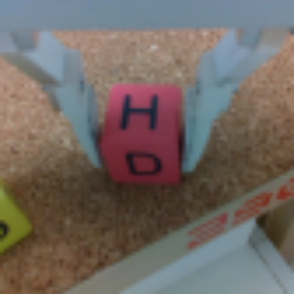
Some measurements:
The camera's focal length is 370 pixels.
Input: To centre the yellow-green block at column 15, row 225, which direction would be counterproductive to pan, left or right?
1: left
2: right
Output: 2
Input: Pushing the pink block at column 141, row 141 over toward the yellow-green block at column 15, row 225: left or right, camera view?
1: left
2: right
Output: 1
